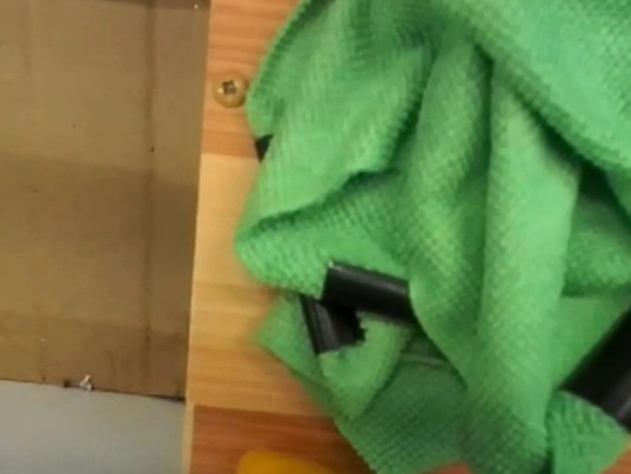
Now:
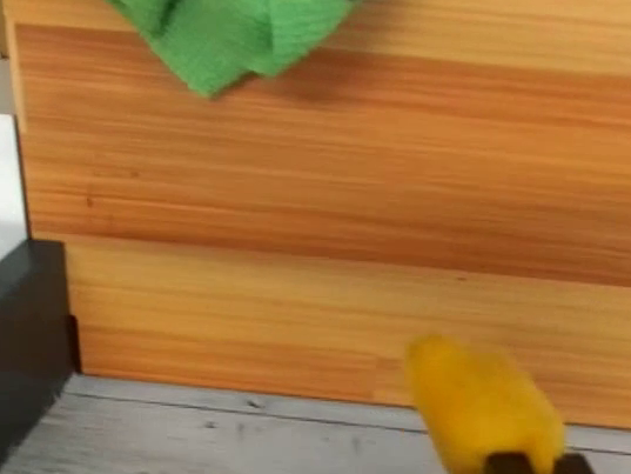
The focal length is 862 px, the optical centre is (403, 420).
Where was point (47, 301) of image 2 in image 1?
out of view
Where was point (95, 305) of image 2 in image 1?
out of view
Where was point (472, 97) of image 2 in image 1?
out of view
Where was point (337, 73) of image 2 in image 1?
hidden
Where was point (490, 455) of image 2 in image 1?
out of view
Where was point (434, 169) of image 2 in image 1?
out of view
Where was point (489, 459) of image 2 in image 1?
out of view
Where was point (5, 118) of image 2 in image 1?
out of view
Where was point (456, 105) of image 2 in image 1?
out of view
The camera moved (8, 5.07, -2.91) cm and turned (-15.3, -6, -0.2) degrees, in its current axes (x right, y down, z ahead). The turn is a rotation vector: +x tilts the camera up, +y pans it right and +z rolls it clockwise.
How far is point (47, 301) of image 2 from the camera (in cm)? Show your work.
In image 1: out of view, so can't triangulate
Estimated depth ≈ 26.8 cm
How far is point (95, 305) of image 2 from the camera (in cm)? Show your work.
In image 1: out of view, so can't triangulate
Estimated depth ≈ 28.2 cm
